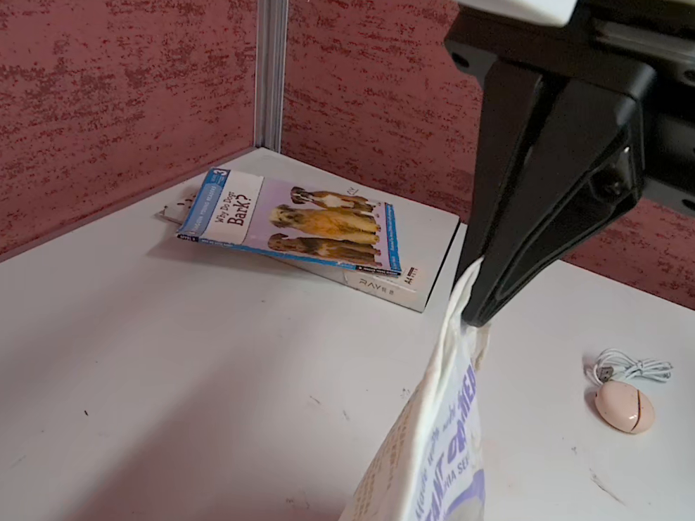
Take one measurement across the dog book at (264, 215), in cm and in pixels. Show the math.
Real size ≈ 22.7 cm
Endpoints: (194, 201), (396, 241)
Size in pixels = √((396 - 194)² + (241 - 201)²) = 206 px
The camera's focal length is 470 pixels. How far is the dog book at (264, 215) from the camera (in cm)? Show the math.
Distance from the camera = focal length × real size / size in pixels = 470 × 22.7 / 206 = 51.8 cm
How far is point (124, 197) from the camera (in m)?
0.587
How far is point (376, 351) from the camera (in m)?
0.439
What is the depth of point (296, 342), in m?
0.427
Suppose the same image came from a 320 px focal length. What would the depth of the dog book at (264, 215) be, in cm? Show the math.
Distance from the camera = focal length × real size / size in pixels = 320 × 22.7 / 206 = 35.3 cm
